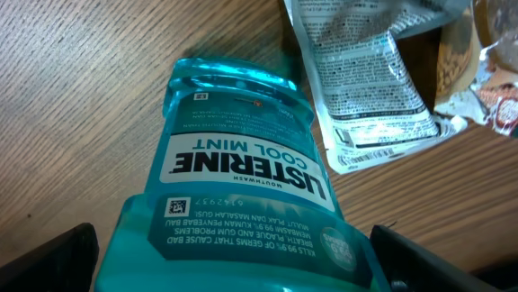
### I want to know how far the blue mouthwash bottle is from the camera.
About 6.5 cm.

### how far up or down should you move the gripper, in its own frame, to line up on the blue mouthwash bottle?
You need 2.4 cm up.

